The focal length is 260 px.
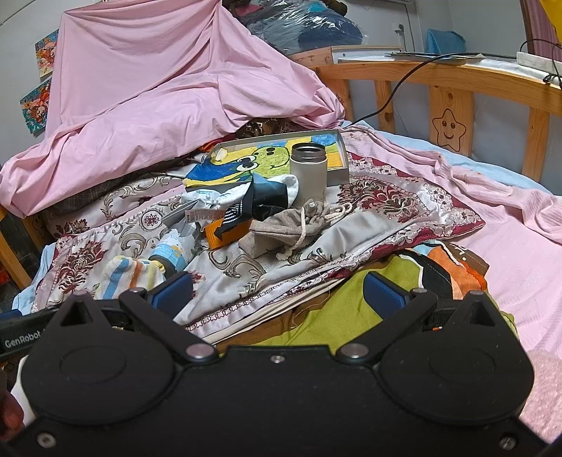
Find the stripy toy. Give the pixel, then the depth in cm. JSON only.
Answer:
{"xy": [132, 274], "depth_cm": 22.4}

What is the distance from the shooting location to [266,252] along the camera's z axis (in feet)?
0.975

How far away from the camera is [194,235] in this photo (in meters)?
0.363

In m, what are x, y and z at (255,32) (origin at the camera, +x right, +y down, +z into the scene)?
(-0.129, -0.964, 1.083)

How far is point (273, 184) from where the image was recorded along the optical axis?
0.362 meters

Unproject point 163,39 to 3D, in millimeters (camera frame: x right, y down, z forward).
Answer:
(-654, -1011, 1084)

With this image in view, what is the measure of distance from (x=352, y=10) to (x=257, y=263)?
2.157 metres

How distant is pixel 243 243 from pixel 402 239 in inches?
7.16

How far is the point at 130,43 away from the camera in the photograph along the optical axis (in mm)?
1014

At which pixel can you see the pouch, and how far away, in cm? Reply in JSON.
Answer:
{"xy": [281, 228], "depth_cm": 27.3}

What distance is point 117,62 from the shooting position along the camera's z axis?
3.359ft

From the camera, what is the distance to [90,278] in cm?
38.5

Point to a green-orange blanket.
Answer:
(355, 302)

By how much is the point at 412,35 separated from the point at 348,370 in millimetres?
2782

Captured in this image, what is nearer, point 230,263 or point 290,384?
point 290,384

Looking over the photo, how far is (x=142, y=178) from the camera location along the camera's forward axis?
66.0 centimetres

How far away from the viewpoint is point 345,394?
4.2 centimetres

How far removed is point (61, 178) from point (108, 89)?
2.820 ft

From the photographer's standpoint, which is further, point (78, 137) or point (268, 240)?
point (78, 137)

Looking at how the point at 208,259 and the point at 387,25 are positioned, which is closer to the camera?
the point at 208,259
